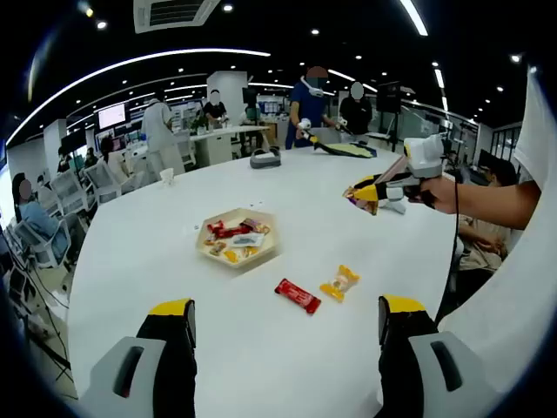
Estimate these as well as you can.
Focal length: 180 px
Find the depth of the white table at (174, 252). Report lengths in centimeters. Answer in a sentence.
Seen from the camera, the white table at (174, 252) lies at a depth of 40.0 centimeters.
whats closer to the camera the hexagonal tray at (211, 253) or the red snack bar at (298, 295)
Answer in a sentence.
In the depth comparison of the hexagonal tray at (211, 253) and the red snack bar at (298, 295), the closer one is the red snack bar.
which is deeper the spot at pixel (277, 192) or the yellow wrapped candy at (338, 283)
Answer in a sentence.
Between the spot at pixel (277, 192) and the yellow wrapped candy at (338, 283), the more distant from the lens is the spot at pixel (277, 192).
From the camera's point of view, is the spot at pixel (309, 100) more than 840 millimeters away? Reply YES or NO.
YES
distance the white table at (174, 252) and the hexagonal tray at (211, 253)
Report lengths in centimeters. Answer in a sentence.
The estimated distance from the hexagonal tray at (211, 253) to the white table at (174, 252) is 11.0 centimeters.
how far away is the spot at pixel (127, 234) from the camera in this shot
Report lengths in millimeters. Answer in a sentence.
In this image, the depth of the spot at pixel (127, 234) is roughly 445 millimeters.
